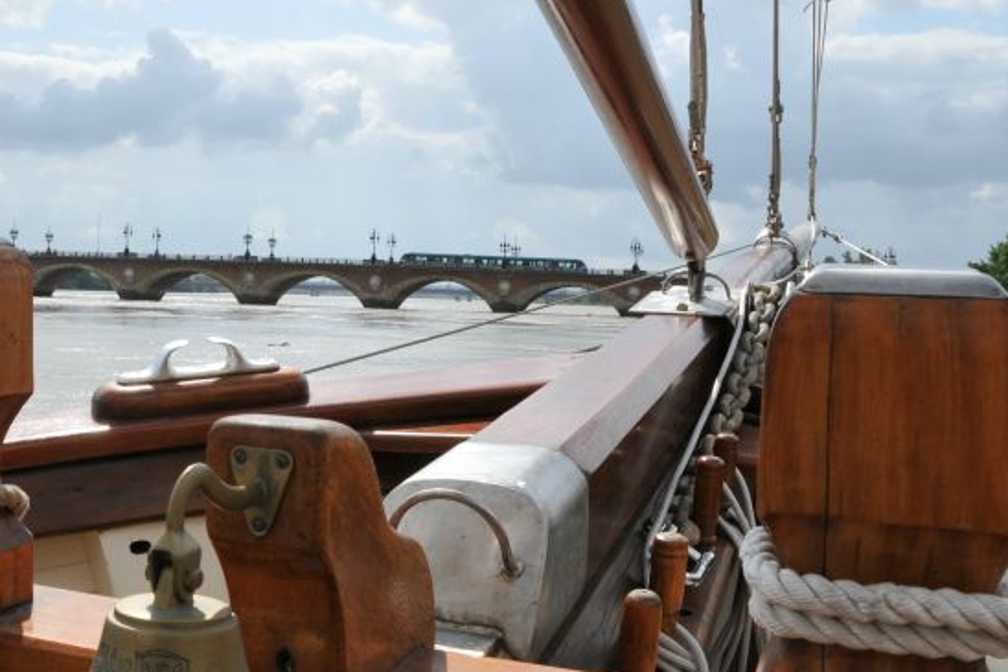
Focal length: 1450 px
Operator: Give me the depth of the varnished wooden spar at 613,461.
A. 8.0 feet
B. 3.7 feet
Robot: A
